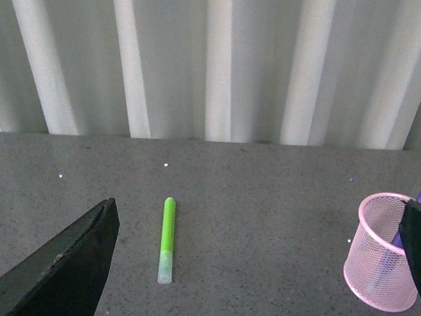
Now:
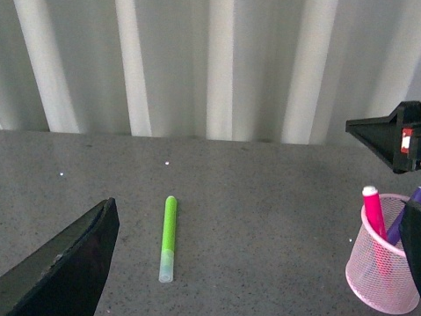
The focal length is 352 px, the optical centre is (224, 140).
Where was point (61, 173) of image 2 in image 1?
[61, 175]
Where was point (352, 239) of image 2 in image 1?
[350, 240]
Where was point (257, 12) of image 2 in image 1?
[255, 14]
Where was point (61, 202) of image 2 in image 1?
[61, 204]
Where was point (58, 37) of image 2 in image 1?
[57, 39]
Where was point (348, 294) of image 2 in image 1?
[347, 294]
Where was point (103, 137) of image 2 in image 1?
[102, 139]
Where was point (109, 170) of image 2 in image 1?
[108, 172]
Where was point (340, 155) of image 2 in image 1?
[338, 156]
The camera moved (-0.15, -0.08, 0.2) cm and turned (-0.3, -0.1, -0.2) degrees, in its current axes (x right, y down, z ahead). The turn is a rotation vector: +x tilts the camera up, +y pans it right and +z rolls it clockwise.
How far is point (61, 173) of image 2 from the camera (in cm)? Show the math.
In image 1: (61, 175)
Lens distortion: small
Corrected for the turn = (61, 175) rotated by (0.3, 0.1, 0.2) degrees = (62, 173)
Disparity in x = 62 - 61 = 1 px, too small to triangulate
Depth ≈ 56.4 cm
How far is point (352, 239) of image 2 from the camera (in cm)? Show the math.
In image 1: (350, 240)
Lens distortion: small
Corrected for the turn = (350, 240) rotated by (0.3, 0.1, 0.2) degrees = (350, 239)
Disparity in x = 350 - 352 = -2 px, too small to triangulate
Depth ≈ 46.8 cm
